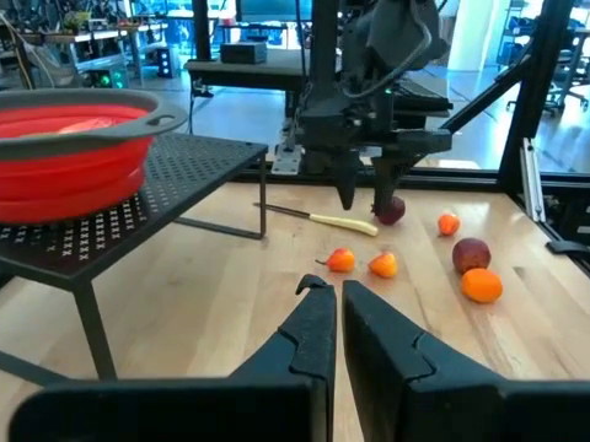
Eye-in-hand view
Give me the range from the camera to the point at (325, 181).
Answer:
745 mm
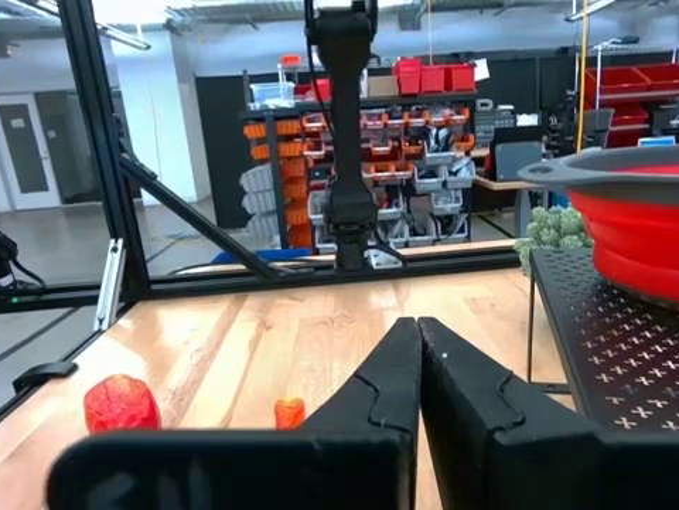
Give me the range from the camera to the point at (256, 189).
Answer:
3331 mm
